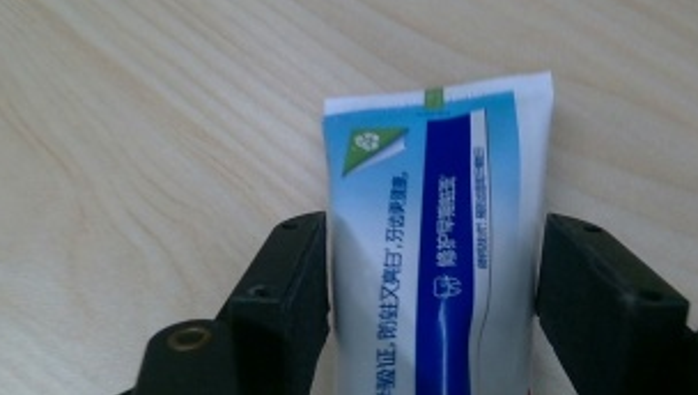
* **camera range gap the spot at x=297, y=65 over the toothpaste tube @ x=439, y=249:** 6 cm
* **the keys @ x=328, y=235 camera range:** not in the image
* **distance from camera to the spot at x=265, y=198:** 14 cm
